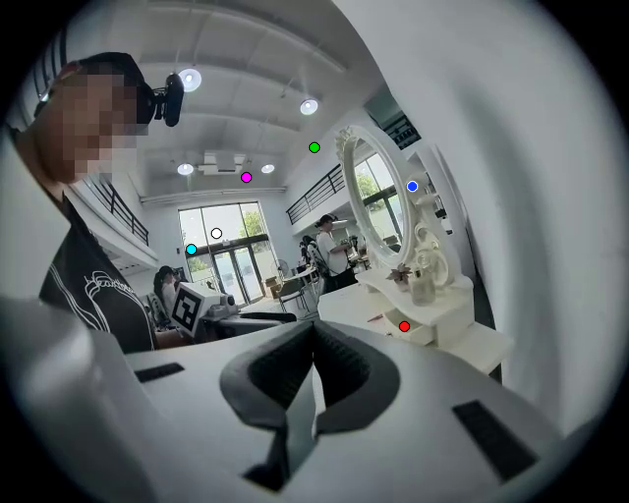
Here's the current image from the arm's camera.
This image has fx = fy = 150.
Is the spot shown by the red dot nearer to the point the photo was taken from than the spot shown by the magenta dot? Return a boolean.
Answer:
True
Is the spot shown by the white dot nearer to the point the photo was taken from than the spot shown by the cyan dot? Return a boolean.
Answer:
False
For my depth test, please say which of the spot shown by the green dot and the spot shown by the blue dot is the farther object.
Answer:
The spot shown by the green dot.
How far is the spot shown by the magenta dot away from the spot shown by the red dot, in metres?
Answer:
6.64 meters.
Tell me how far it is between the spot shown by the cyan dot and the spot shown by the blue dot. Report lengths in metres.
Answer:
6.01 meters.
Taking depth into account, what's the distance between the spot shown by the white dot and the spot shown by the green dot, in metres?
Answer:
4.77 meters.
